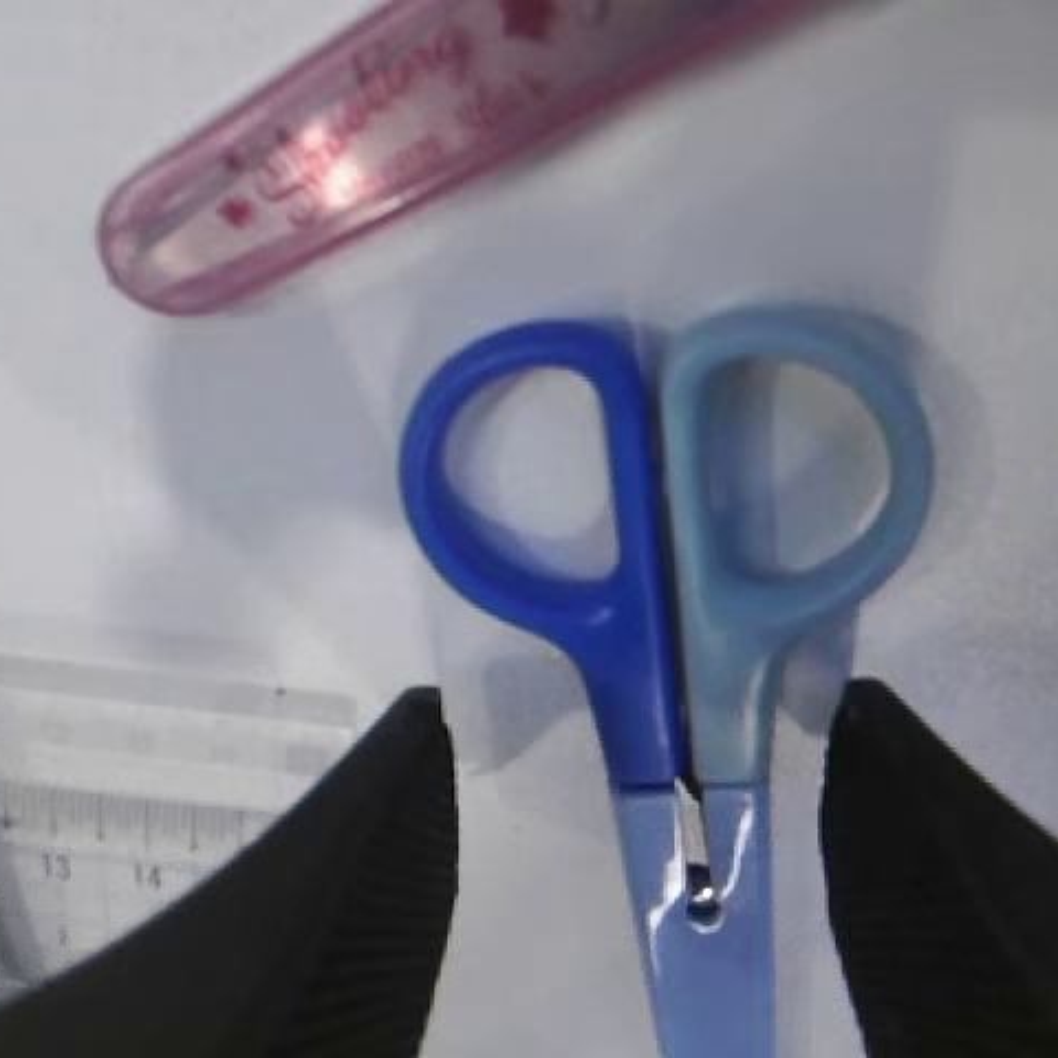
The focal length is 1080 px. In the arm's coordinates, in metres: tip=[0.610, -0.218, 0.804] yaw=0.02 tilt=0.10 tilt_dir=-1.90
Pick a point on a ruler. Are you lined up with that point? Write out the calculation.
Ruler: pixel (67, 840)
Going straight down, the gripper lands at: (633, 714)
Gap right in the picture ≈ -0.061 m
Gap up in the picture ≈ -0.012 m
Picture right, in the arm's axes = (cos(yaw), sin(yaw)) = (cos(0.02), sin(0.02)) = (1.000, 0.020)
Picture up, in the arm's axes = (-sin(yaw), cos(yaw)) = (-0.020, 1.000)
Move = gap right * picture right + gap up * picture up = -0.061 * (1.000, 0.020) + (-0.012) * (-0.020, 1.000) = (-0.061, -0.013) m
Target = tip + move = (0.610, -0.218) + (-0.061, -0.013) = (0.549, -0.231) m
Length of the move = sqrt((-0.061)^2 + (-0.013)^2) = 0.062 m
Lined up (within 0.02 m)? 0.062 >= 0.02, so no
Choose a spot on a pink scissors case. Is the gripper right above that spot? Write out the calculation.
Pink scissors case: pixel (411, 144)
Going straight down, the gripper lands at: (633, 714)
Gap right in the picture ≈ -0.020 m
Gap up in the picture ≈ 0.060 m
Picture right, in the arm's axes = (cos(yaw), sin(yaw)) = (cos(0.02), sin(0.02)) = (1.000, 0.020)
Picture up, in the arm's axes = (-sin(yaw), cos(yaw)) = (-0.020, 1.000)
Move = gap right * picture right + gap up * picture up = -0.020 * (1.000, 0.020) + 0.060 * (-0.020, 1.000) = (-0.021, 0.060) m
Target = tip + move = (0.610, -0.218) + (-0.021, 0.060) = (0.589, -0.158) m
Length of the move = sqrt((-0.021)^2 + 0.060^2) = 0.064 m
Lined up (within 0.02 m)? 0.064 >= 0.02, so no
